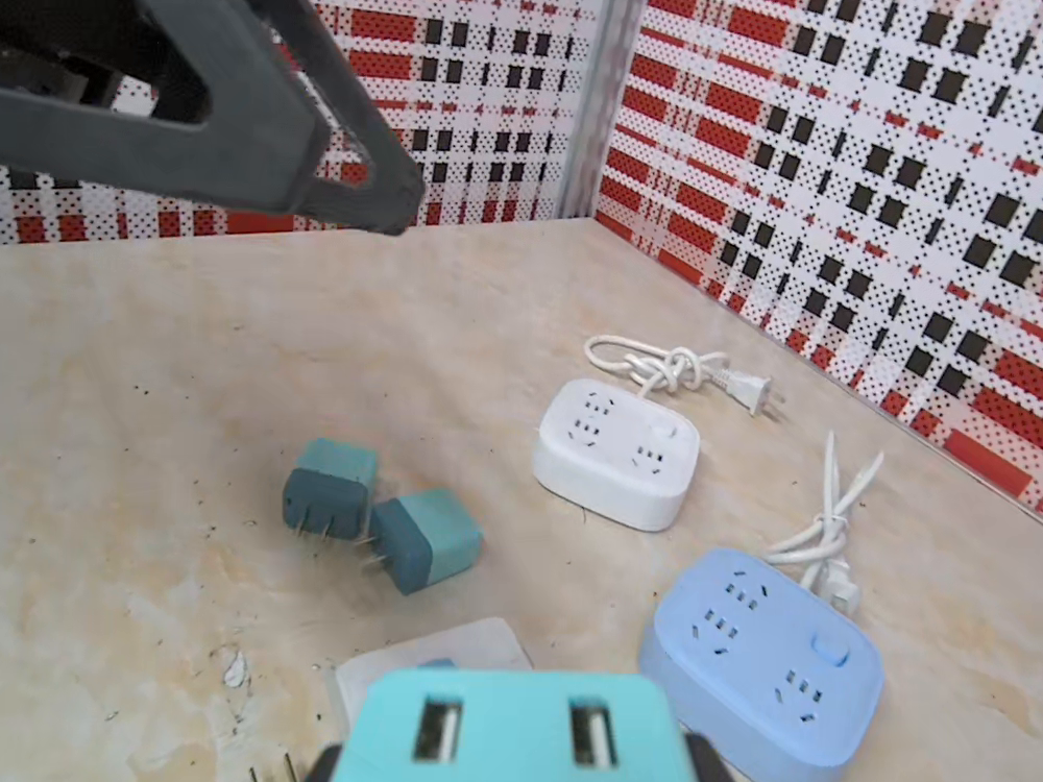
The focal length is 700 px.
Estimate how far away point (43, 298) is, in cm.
49.5
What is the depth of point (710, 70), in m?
0.749
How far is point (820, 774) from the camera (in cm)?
29.1
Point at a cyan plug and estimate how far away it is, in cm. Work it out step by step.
Position in the image: (328, 495)
Edges: (321, 535), (336, 442)
Apparent size = √((336 - 321)² + (535 - 442)²) = 94 px
True size ≈ 4.8 cm
Depth = focal length × true size / apparent size = 700 × 4.8 / 94 = 35.7 cm
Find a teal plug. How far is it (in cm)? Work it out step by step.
Position in the image: (425, 530)
Edges: (375, 557), (470, 515)
Apparent size = √((470 - 375)² + (557 - 515)²) = 104 px
True size ≈ 5.2 cm
Depth = focal length × true size / apparent size = 700 × 5.2 / 104 = 35.0 cm
